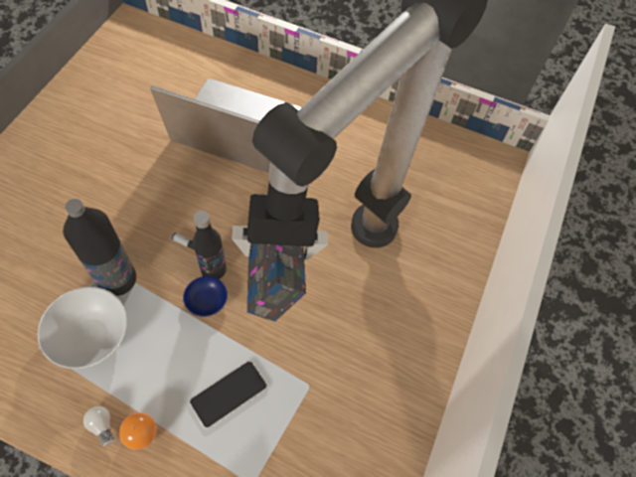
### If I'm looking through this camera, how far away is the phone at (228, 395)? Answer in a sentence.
The distance from the camera to the phone at (228, 395) is 1.2 meters.

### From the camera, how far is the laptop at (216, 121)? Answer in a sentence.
From where the picture was taken, the laptop at (216, 121) is about 1.3 meters away.

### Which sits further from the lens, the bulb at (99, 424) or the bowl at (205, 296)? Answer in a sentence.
Comparing the bulb at (99, 424) and the bowl at (205, 296), the more distant object is the bowl.

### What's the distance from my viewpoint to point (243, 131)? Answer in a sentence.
The z-distance from the camera to point (243, 131) is 1.3 meters.

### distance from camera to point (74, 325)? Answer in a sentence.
From where the picture was taken, point (74, 325) is about 1.2 meters away.

